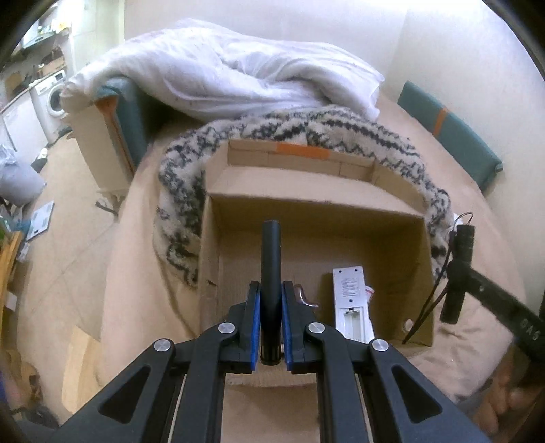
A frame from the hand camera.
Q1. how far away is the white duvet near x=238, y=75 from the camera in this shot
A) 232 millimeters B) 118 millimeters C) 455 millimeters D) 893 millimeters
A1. C

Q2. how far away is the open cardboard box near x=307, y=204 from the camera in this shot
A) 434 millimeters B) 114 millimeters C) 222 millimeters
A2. C

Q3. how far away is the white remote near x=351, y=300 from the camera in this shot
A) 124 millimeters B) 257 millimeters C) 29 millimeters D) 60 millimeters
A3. B

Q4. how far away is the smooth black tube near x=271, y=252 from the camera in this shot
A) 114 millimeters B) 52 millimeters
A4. A

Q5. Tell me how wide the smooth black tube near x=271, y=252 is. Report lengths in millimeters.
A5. 11 millimeters

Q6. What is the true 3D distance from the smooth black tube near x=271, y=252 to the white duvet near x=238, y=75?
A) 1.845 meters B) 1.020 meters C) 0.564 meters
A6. C

